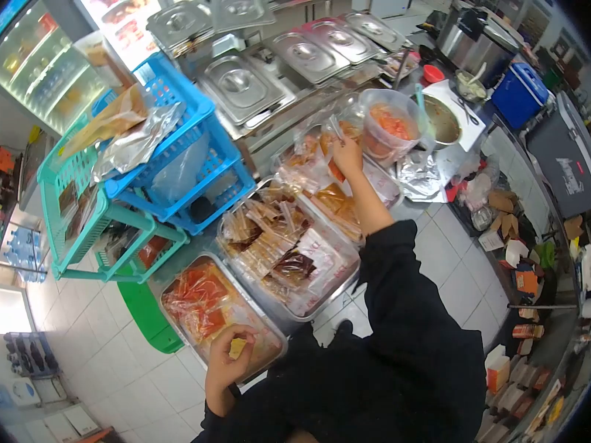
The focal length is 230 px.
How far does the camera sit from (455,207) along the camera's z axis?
1.320 m

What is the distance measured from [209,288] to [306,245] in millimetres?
258

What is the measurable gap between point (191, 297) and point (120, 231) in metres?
0.234

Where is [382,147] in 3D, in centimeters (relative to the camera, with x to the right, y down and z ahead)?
(20.0, -16.8, 47.4)

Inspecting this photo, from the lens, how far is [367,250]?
1.200 feet

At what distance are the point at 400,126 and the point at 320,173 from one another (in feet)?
0.804

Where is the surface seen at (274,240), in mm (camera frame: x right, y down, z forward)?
(-45, 41, 492)

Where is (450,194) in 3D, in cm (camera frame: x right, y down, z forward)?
(105.7, -18.2, 127.5)

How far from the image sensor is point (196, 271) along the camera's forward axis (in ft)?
1.676

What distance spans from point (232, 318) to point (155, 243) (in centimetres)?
28.5

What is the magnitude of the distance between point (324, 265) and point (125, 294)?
793 mm

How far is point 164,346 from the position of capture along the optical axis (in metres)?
0.649

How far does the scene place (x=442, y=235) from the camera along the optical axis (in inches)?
54.25

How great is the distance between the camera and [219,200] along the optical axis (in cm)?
58.0

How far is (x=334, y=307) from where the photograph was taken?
4.169ft

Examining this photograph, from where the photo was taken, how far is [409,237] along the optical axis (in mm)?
361

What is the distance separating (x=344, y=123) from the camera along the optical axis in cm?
62.0

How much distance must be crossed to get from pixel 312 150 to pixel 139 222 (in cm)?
44.4
